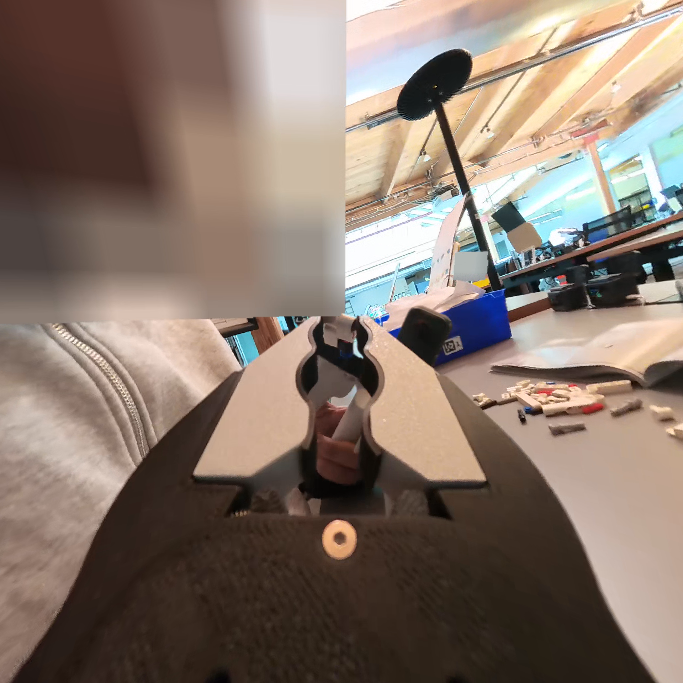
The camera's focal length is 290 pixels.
In terms of distance to the camera, between the spot at pixel [655, 129] and the spot at pixel [163, 438] the larger belongs to the spot at pixel [655, 129].
As the crow flies, the spot at pixel [163, 438] to the spot at pixel [192, 464] is 0.012 meters.
Between the spot at pixel [27, 499] and the spot at pixel [192, 464], the one closer to the camera is the spot at pixel [192, 464].
Between the spot at pixel [301, 604] and the spot at pixel [208, 351], the one that lies farther from the camera is the spot at pixel [208, 351].
